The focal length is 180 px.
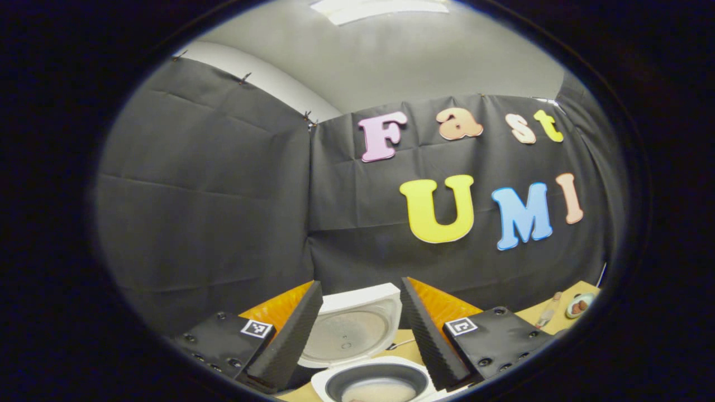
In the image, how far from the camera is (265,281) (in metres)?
0.652

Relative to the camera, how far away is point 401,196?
0.816 meters

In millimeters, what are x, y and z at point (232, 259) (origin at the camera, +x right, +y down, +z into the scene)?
(-508, 257, 550)

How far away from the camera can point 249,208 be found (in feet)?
2.243

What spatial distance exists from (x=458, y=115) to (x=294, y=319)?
1.090 metres

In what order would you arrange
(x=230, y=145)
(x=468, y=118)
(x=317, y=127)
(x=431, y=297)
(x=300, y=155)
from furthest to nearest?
1. (x=317, y=127)
2. (x=300, y=155)
3. (x=468, y=118)
4. (x=230, y=145)
5. (x=431, y=297)

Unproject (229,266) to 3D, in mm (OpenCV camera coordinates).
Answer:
(-514, 285, 529)

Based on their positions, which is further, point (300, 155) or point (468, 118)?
point (300, 155)

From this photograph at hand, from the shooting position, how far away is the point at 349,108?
9.079 ft

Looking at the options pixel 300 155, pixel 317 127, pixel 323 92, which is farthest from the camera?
pixel 323 92

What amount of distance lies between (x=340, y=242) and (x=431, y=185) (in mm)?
547

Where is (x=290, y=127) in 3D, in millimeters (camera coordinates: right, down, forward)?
(-452, -572, 1014)

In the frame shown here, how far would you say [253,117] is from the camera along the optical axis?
73.5cm

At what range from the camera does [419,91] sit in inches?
83.07

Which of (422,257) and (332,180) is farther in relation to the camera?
(332,180)

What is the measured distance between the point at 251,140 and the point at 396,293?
36.63 inches

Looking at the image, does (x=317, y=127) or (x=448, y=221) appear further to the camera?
(x=317, y=127)

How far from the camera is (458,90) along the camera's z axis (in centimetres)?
183.8

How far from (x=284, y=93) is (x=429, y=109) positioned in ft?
6.692

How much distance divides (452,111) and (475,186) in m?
0.508

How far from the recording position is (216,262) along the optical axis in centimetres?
48.2

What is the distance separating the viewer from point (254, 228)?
2.254 ft

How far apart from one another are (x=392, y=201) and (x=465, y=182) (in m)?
0.358
